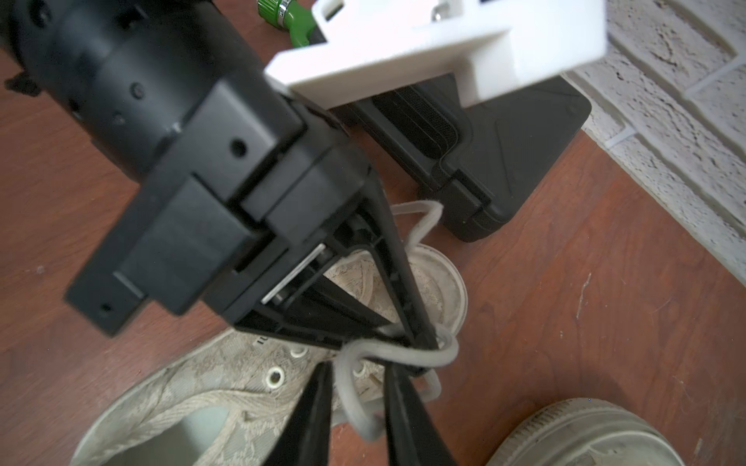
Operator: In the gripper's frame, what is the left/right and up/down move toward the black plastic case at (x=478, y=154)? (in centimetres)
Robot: The gripper should go 9.1 cm right and 4.5 cm up.
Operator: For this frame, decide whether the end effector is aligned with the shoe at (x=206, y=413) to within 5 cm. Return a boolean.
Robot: false
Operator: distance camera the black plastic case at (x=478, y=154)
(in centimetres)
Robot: 20.8 cm, roughly.
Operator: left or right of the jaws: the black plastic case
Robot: Pretty sure it's right.
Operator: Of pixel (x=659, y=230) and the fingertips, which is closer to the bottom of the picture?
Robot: The fingertips are nearer the bottom of the picture than pixel (x=659, y=230).
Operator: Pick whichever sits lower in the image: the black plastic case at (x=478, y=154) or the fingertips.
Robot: The fingertips are lower in the image.
